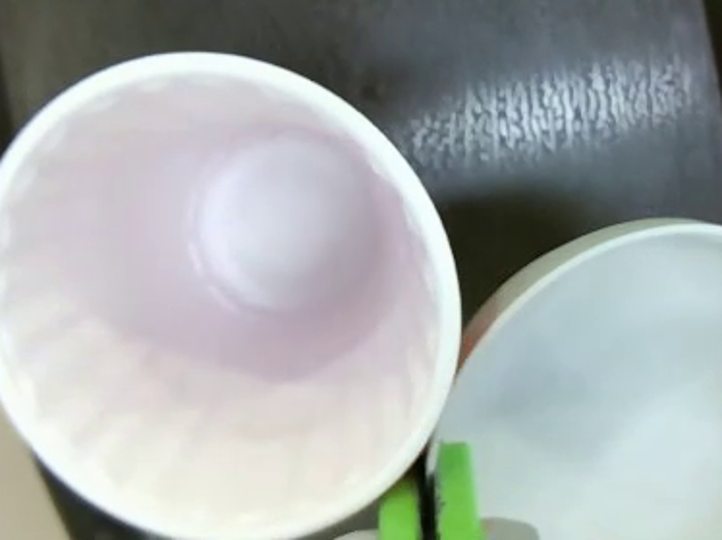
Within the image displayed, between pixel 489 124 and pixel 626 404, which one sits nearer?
pixel 626 404

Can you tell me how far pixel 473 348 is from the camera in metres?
0.149

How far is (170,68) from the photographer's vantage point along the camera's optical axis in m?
0.124

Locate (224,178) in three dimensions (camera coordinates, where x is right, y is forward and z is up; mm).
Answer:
(-44, 221, 29)

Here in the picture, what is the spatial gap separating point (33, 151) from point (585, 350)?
13.0cm

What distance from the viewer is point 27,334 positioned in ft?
0.497

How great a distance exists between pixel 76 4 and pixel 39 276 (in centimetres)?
10.8

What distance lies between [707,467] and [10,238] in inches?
7.10

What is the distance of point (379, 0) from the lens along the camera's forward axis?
0.684 feet

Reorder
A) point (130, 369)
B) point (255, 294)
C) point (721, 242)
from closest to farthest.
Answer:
point (721, 242) < point (130, 369) < point (255, 294)

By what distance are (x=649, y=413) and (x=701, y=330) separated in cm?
2.6

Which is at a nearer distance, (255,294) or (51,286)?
(51,286)

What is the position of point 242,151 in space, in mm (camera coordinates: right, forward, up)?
(-38, 218, 37)

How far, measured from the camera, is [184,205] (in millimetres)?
218

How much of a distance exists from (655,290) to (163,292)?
0.140 metres

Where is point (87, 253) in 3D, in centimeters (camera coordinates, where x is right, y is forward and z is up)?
(-7.1, 17.3, 0.3)

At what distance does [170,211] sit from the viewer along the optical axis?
0.213 m

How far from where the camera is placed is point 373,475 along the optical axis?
139mm

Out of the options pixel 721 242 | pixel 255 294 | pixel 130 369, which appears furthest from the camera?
pixel 255 294

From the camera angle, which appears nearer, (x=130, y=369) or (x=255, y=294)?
(x=130, y=369)

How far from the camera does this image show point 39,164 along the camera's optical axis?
5.39 inches

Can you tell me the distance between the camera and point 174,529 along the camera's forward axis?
0.473 ft

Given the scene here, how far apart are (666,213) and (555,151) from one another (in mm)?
48
